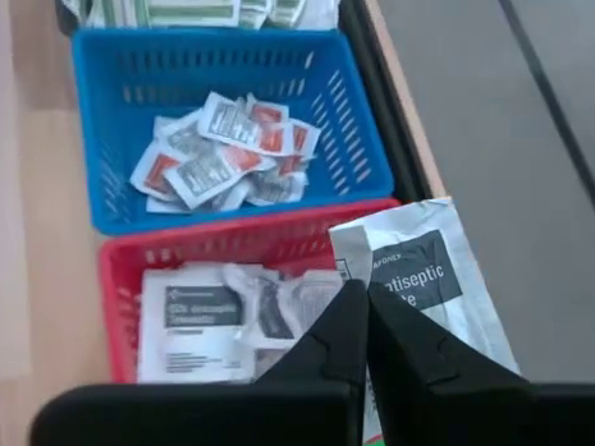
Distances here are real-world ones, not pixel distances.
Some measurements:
(1) The spot at (190, 41) from the spot at (584, 90), distance? Tell me briefly.
Solution: Roughly 207.1 cm in a straight line.
(2) From the camera, how far is the spot at (311, 122)? Tell me briefly.
Solution: Estimated at 29.4 cm.
(3) Estimate how far the spot at (311, 122) lies from the spot at (164, 290) in the physical scene. Tell me briefly.
Solution: 15.7 cm or so.
(4) Taking depth into account, what's the distance between the spot at (141, 340) and the spot at (100, 150)? Tell me briefly.
Solution: Roughly 9.3 cm in a straight line.
(5) Could you estimate how far the spot at (164, 290) is from the camera? Tell me briefly.
Solution: Maybe 20.2 cm.
(6) Depth to the spot at (474, 137), please. Tell me briefly.
Solution: Close to 148.1 cm.
(7) What distance is the spot at (100, 150) from the camera at? Tell me briefly.
Solution: The depth is 20.6 cm.
(8) The spot at (190, 41) — depth? Tell me briefly.
Solution: Close to 23.6 cm.
